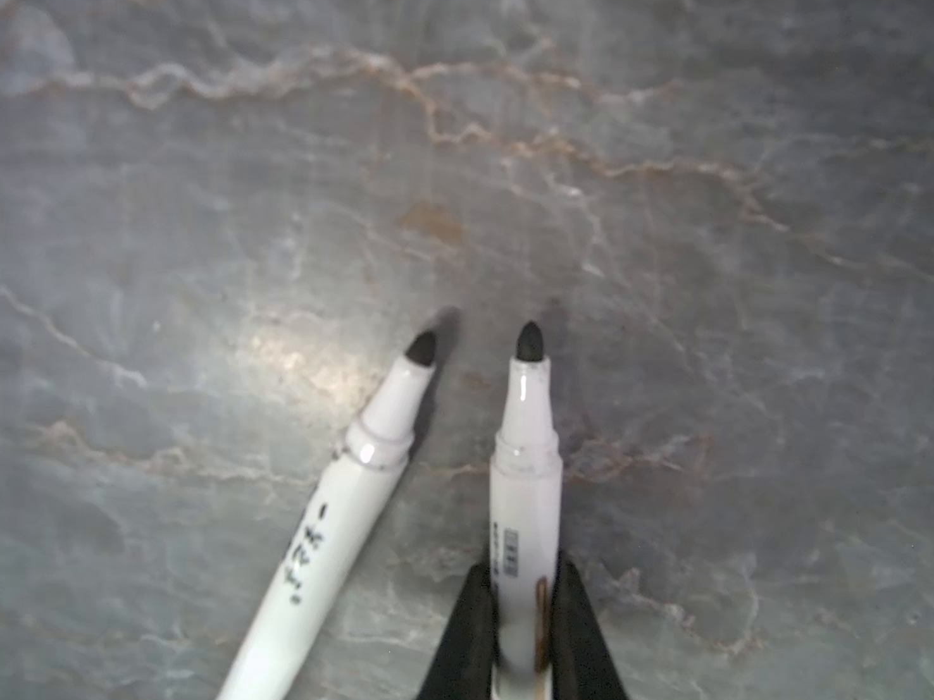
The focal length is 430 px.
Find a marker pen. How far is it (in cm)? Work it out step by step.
Pixel: (357, 482)
Edge pixels: (298, 526), (356, 556)
Size in pixels = √((356 - 298)² + (556 - 526)²) = 65 px
Physical size ≈ 1.2 cm
Depth = focal length × physical size / size in pixels = 430 × 1.2 / 65 = 7.9 cm
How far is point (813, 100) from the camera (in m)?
0.07
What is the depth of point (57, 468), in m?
0.09
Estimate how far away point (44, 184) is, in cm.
7.7
